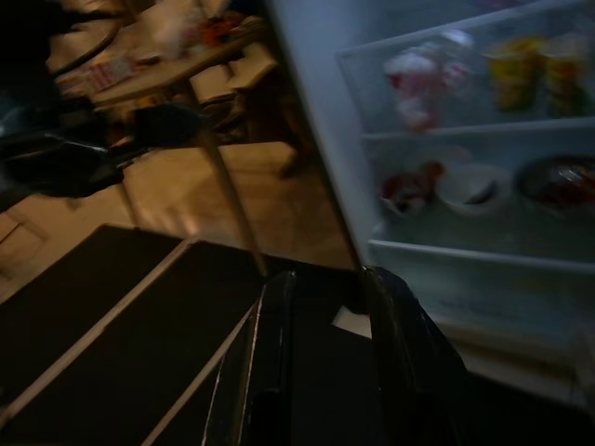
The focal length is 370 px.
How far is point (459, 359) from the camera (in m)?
0.077
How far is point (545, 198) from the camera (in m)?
0.571
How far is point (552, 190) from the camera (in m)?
0.566
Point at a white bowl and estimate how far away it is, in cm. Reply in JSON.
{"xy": [463, 181], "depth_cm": 66.2}
